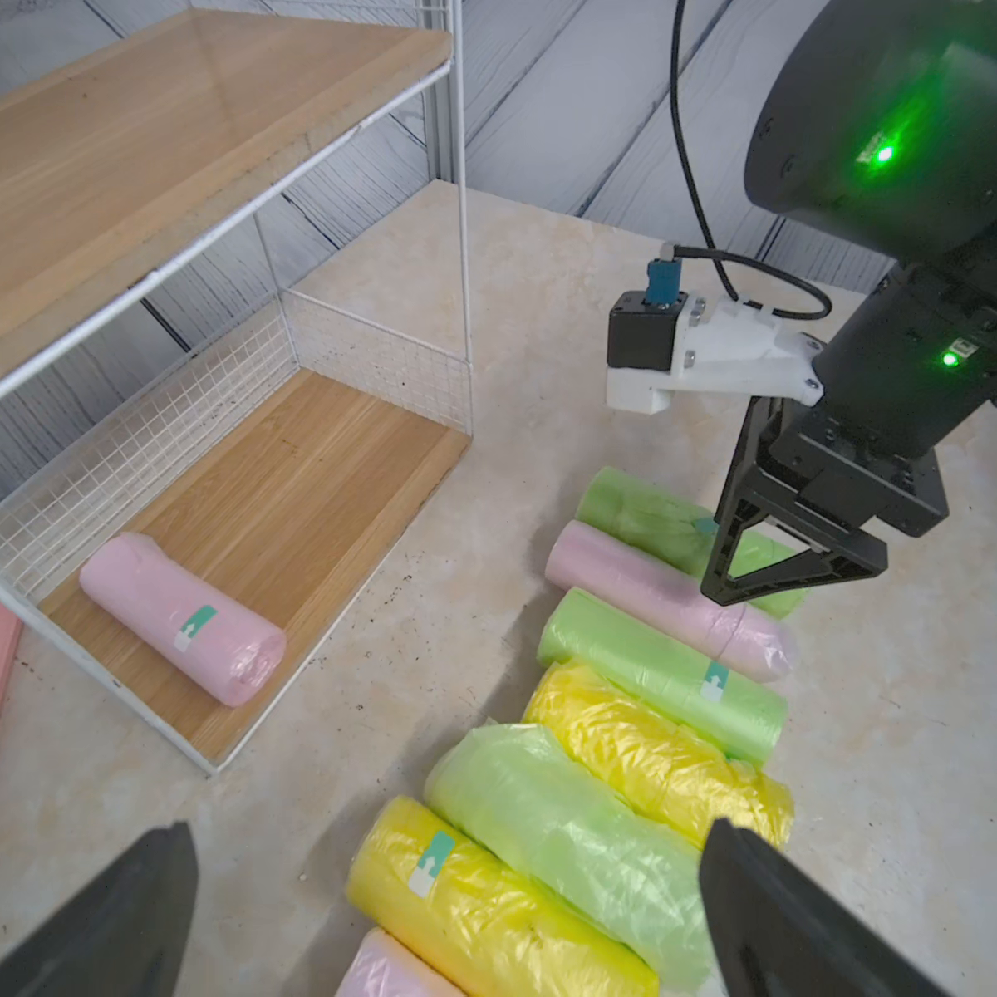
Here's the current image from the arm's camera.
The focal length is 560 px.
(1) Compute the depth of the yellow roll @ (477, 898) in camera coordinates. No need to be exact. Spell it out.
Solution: two hundred forty-five millimetres
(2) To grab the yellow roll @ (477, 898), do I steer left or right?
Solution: right
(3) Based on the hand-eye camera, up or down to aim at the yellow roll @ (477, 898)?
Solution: down
